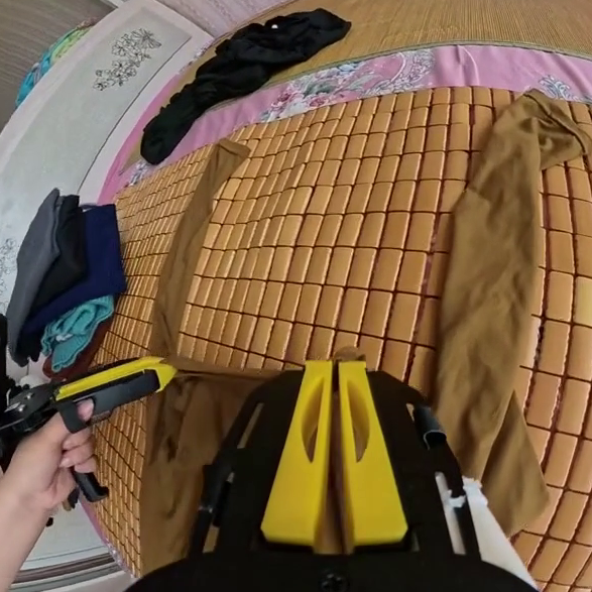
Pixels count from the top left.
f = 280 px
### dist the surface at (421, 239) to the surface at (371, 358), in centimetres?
Estimated: 12.5 cm.

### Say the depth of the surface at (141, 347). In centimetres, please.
About 47.3 cm.

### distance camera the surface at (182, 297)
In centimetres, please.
Depth: 43.1 cm.

